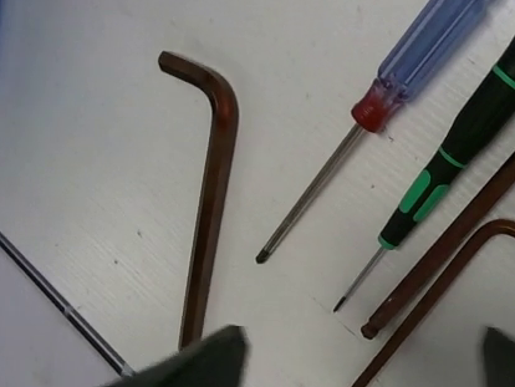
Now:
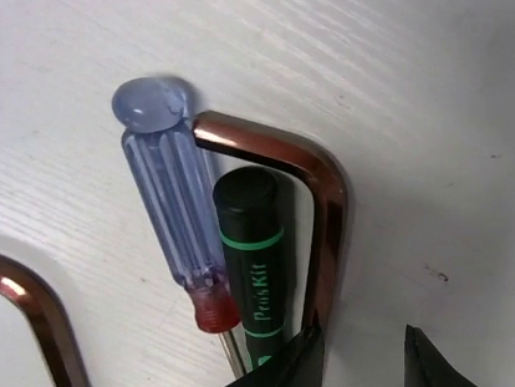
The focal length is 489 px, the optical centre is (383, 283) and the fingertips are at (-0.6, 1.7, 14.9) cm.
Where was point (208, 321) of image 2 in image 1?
[362, 112]
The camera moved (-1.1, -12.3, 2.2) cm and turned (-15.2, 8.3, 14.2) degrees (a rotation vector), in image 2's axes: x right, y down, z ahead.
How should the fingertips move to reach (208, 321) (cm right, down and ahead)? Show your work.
In image 1: (362, 112)
Lens distortion: small
Corrected for the turn = (362, 112) rotated by (15.2, -8.3, -14.2) degrees = (215, -36)
Disparity in y = -36 - 321 = -357 px
Pixels from centre = -36 - 283 = -319 px
Depth = (focal length * move down - pixels from centre * move ahead) / disparity = (489 * (-12.3) - (-319) * 2.2) / (-357) = (-6014.7 - (-701.8)) / (-357) = -5312.9 / (-357) = 14.9 cm
Right of the camera = (x - centre x) * depth / focal length = (208 - 383) * 14.9 / 489 = -5.3 cm
Down from the camera = (y - centre y) * depth / focal length = (321 - 283) * 14.9 / 489 = 1.2 cm
From the fingertips = (right, down, depth) - fingertips = (-5.3, 1.2, 14.9) - (-0.6, 1.7, 14.9) = (-4.7, -0.5, 0.0) cm
Between the fingers? maybe
